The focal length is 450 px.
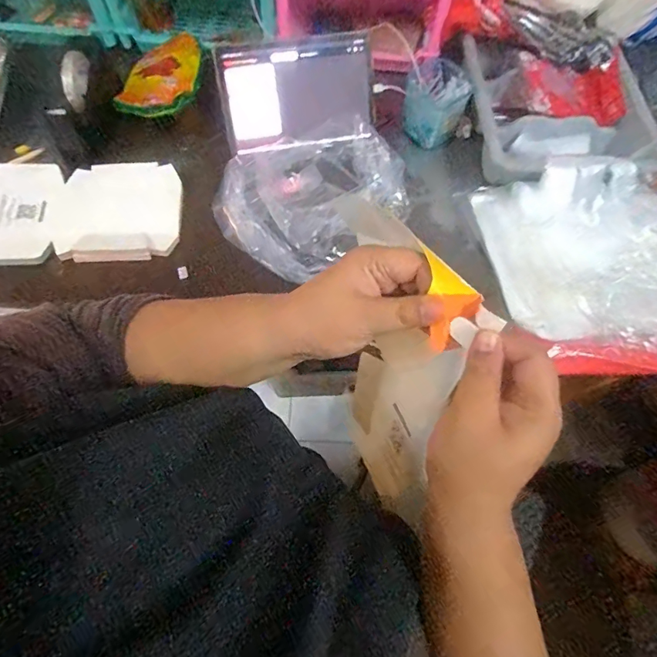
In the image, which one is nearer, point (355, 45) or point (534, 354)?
point (534, 354)

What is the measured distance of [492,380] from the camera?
24.4 centimetres

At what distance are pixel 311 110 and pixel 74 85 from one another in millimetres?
380

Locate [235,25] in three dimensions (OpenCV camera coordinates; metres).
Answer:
(-0.185, -0.601, 0.897)

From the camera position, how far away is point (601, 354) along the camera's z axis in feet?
2.082

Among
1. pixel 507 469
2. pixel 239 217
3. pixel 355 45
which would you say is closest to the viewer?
pixel 507 469

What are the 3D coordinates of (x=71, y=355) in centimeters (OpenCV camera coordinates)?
(-16.4, 1.7, 28.7)

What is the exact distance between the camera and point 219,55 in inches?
27.89

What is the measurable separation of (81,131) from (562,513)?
3.474 feet

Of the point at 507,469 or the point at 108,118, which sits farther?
the point at 108,118

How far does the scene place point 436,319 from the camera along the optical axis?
264mm

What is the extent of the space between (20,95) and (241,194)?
1.488 ft

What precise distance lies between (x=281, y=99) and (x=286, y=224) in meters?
0.249

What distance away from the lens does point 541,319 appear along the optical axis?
25.24 inches

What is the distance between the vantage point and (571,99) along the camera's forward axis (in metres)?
0.812

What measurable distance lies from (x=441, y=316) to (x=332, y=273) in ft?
0.240

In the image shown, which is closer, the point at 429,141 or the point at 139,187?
the point at 139,187

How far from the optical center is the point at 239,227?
0.674 m

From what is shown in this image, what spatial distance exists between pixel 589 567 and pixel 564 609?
0.283 ft

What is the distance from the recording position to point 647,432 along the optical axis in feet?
2.326

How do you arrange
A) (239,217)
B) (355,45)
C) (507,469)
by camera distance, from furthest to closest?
1. (355,45)
2. (239,217)
3. (507,469)

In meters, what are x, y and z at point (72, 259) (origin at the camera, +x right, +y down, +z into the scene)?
(-0.382, -0.103, 0.673)

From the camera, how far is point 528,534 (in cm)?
80.6
